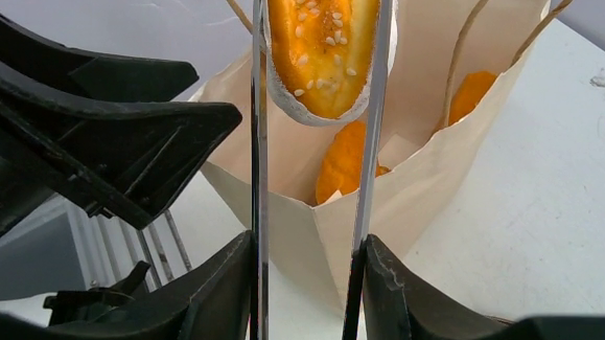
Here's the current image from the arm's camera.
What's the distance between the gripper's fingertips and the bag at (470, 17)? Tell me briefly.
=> Approximately 300 mm.
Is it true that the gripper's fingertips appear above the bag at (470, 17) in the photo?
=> No.
